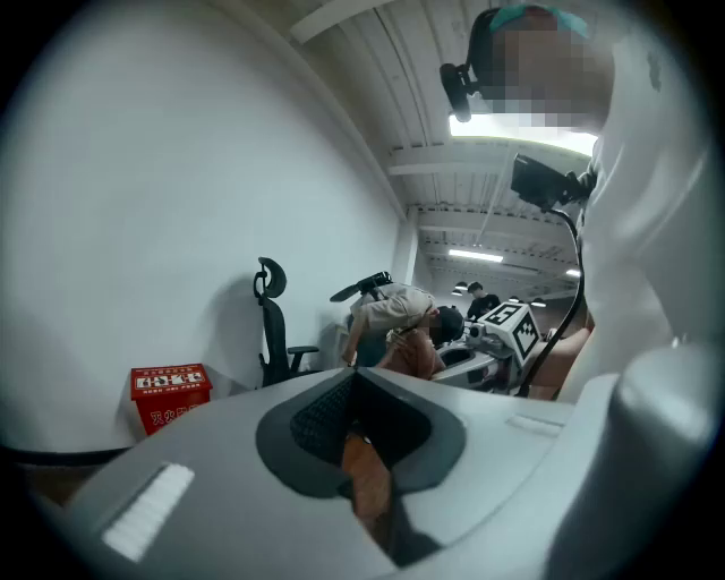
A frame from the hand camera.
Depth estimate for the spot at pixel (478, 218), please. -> 7.2 ft
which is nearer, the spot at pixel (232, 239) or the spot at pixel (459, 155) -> the spot at pixel (232, 239)
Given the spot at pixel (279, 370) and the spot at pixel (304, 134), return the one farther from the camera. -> the spot at pixel (304, 134)
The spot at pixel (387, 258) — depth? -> 7.3 ft
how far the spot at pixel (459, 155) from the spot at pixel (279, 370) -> 7.4 ft
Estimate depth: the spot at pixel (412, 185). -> 6.9 ft
